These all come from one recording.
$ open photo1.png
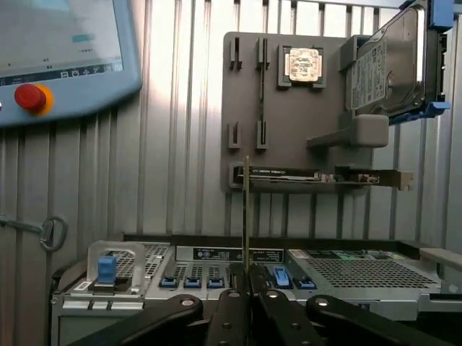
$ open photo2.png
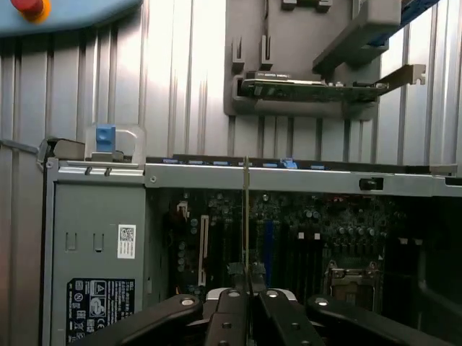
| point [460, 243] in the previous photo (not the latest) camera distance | 416 millimeters |
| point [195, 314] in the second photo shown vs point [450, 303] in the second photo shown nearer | point [195, 314] in the second photo shown |
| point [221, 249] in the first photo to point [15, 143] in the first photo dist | 307 millimeters |
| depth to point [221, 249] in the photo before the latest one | 377 millimeters |
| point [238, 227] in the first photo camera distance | 394 millimeters |
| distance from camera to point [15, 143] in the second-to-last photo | 373 millimeters |
